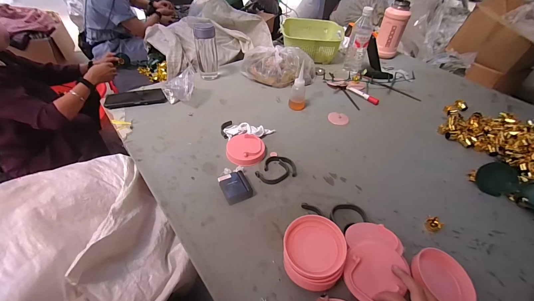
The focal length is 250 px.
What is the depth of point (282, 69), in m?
0.84
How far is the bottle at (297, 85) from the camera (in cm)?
75.4
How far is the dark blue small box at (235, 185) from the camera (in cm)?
54.1
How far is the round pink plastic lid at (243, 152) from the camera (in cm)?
63.0
